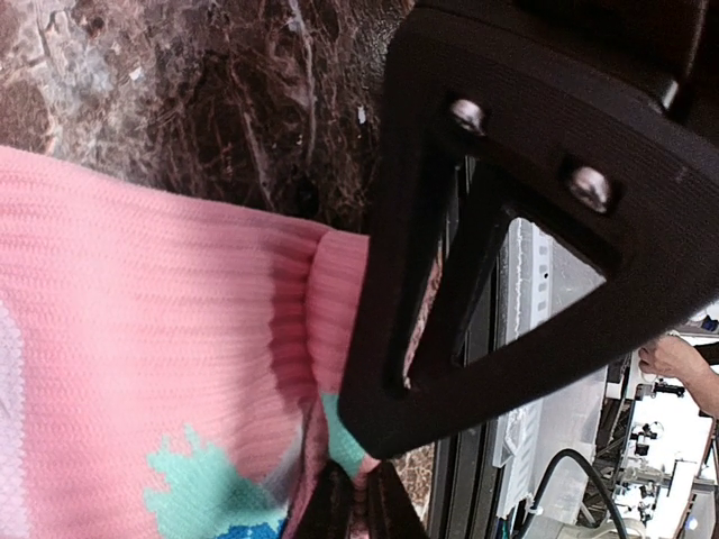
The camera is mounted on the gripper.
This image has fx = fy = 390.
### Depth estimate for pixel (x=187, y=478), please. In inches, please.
About 2.5 in.

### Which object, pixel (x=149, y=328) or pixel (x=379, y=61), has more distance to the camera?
Pixel (x=379, y=61).

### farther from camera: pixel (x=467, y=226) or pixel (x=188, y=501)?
Pixel (x=467, y=226).

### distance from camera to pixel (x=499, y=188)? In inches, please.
About 3.7 in.

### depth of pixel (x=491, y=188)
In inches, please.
About 3.7 in.

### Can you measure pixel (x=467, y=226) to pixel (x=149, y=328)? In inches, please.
About 3.2 in.

